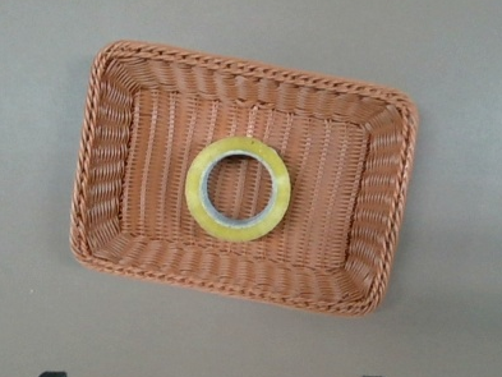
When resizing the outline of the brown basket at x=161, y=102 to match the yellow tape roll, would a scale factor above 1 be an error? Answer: Yes
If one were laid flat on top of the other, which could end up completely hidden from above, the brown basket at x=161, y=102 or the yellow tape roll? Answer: The yellow tape roll
